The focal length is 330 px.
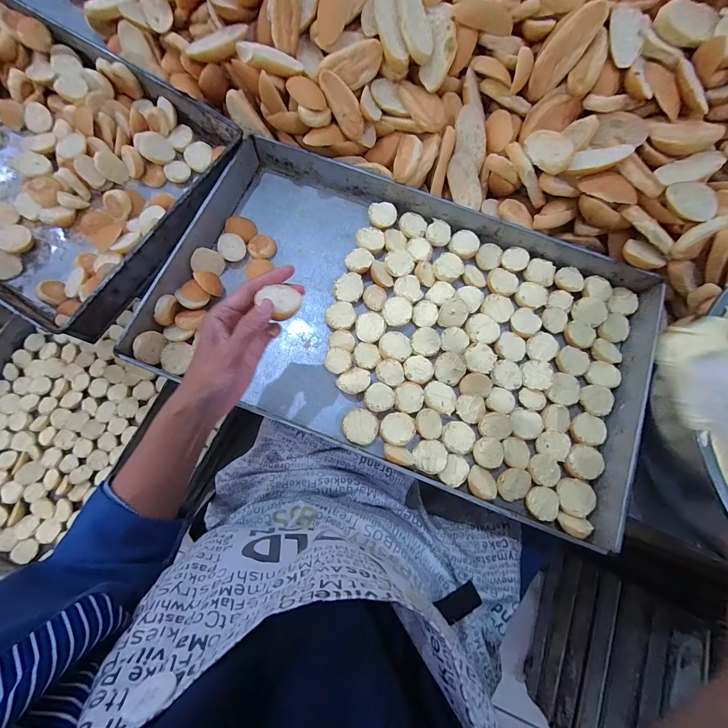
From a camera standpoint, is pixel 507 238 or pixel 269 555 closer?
pixel 269 555

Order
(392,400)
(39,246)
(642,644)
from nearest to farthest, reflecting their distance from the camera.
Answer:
(392,400) < (39,246) < (642,644)

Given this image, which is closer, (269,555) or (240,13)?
(269,555)

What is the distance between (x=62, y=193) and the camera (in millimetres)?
471

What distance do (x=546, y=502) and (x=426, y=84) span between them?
55.9 cm

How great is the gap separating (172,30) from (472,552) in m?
0.850

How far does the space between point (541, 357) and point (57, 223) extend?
0.709 metres

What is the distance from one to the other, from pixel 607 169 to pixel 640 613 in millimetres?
728

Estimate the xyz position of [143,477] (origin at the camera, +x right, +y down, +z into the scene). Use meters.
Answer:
(-0.200, 0.103, 0.303)

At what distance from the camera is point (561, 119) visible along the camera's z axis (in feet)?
1.485

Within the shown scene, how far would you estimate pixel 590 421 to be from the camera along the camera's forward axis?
1.436 ft

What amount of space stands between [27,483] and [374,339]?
0.774 m

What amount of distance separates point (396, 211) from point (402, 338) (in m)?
0.192

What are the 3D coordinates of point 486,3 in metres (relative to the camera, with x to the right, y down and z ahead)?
(0.158, -0.464, 0.429)

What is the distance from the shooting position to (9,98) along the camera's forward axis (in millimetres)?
506

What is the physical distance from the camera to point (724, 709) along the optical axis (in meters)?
0.222

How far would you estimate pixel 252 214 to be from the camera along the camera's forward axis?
508mm

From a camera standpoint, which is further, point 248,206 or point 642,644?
point 642,644

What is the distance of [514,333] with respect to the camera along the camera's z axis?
46.1 centimetres

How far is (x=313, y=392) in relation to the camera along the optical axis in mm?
451

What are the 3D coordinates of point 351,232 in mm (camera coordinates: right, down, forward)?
(-19, -199, 505)

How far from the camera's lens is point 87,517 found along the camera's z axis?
294mm

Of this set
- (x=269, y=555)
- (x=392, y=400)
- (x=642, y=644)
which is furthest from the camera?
(x=642, y=644)
